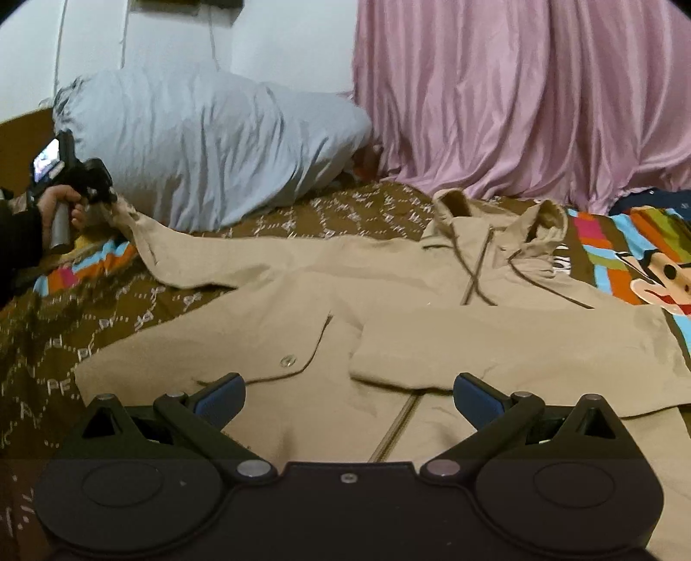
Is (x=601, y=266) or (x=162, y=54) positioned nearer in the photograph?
(x=601, y=266)

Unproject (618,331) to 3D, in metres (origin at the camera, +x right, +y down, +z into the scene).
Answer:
(0.306, 0.038, 0.272)

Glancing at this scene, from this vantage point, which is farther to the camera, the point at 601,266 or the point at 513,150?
the point at 513,150

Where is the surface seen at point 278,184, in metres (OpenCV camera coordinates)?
(-0.175, -0.280, 0.747)

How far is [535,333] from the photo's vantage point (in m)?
0.308

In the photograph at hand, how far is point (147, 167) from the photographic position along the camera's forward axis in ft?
1.851

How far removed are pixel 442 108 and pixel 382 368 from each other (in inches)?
40.78

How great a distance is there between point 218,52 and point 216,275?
1.629 metres

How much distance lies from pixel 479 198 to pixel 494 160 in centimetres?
17.0

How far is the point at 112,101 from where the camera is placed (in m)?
0.501

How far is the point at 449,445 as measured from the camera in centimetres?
19.8

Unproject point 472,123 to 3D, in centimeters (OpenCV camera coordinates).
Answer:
(37.9, -53.7, 83.8)

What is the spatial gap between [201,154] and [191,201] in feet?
0.370

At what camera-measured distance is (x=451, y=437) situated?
0.205 meters

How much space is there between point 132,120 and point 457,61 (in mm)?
951

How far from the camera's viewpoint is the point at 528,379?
25.2 cm

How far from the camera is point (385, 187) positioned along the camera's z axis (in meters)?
0.943

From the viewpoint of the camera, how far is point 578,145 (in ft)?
2.795

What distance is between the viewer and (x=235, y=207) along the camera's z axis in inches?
28.02

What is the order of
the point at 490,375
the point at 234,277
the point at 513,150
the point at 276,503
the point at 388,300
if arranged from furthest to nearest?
the point at 513,150, the point at 234,277, the point at 388,300, the point at 490,375, the point at 276,503

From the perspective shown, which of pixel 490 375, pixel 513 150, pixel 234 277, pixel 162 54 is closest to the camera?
pixel 490 375

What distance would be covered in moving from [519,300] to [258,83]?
98.5 centimetres

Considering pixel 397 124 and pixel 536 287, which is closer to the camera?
pixel 536 287
